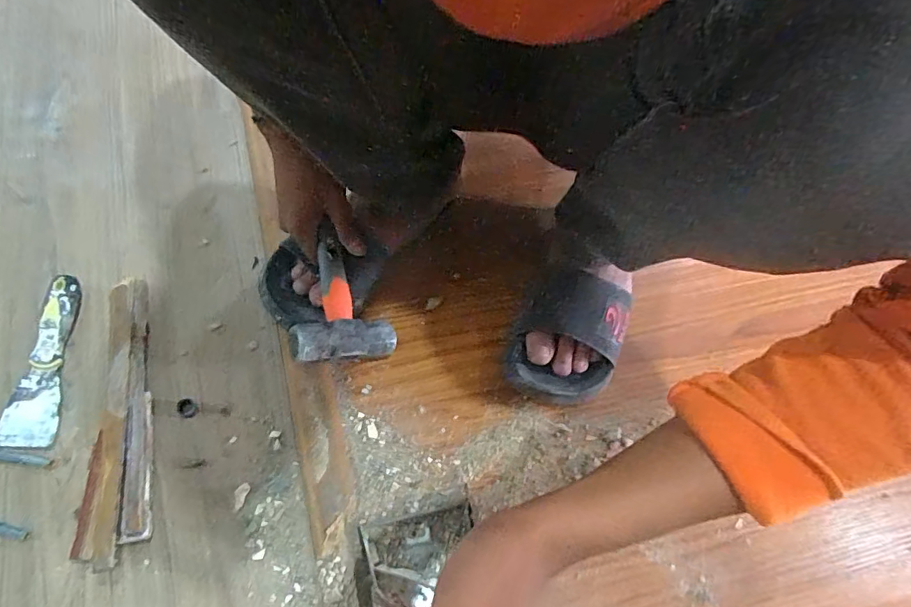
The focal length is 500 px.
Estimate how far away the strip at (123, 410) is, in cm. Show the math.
Edge pixels: (143, 281), (97, 571)
Real size ≈ 29.8 cm
Size in pixels = √((143 − 97)² + (571 − 281)²) = 294 px
Distance from the camera = focal length × real size ÷ size in pixels = 500 × 29.8 ÷ 294 = 50.7 cm
